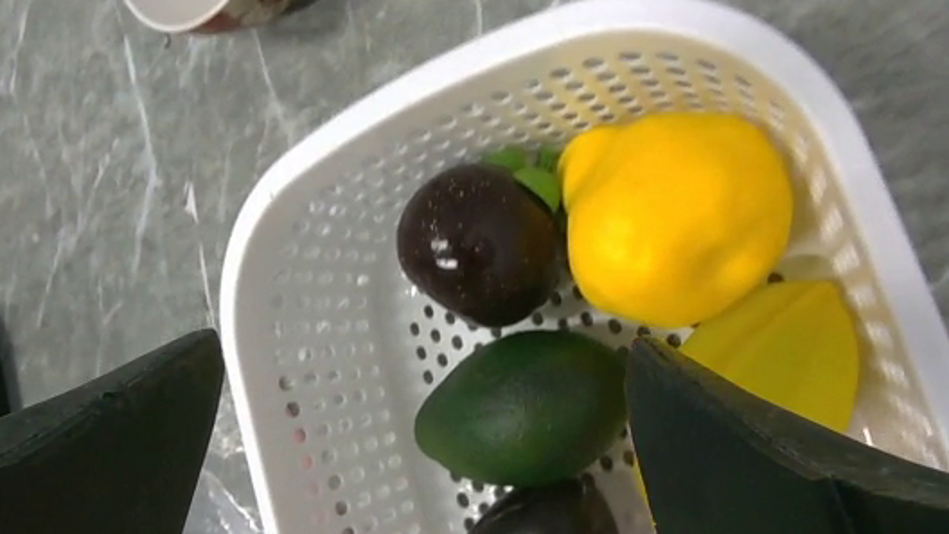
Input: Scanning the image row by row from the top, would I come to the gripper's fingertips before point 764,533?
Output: Yes.
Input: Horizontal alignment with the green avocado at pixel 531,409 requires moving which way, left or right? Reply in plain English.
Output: In this image, the green avocado at pixel 531,409 sits on the gripper's right.
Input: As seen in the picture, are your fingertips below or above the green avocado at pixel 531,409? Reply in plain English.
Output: The fingertips appear above the green avocado at pixel 531,409 in the picture.
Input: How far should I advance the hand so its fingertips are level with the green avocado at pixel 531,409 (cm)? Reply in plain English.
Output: In the pointing direction, the distance still to close between the jaws and the green avocado at pixel 531,409 is 4 cm.
